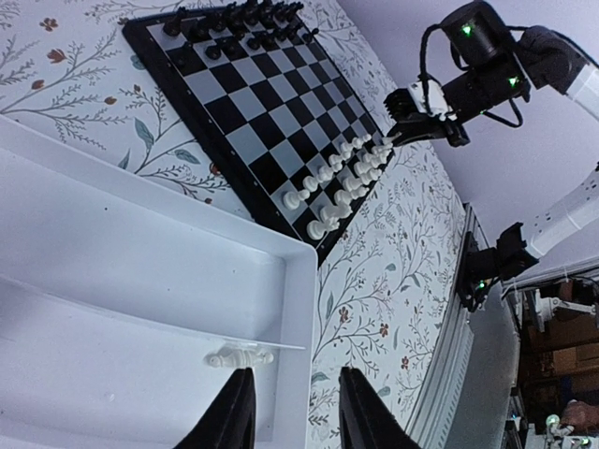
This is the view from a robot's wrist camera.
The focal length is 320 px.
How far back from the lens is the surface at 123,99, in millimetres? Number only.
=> 214
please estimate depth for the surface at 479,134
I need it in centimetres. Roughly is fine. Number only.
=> 64
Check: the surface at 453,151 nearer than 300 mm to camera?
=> No
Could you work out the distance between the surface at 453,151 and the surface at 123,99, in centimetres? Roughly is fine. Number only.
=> 70
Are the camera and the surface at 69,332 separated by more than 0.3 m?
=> No
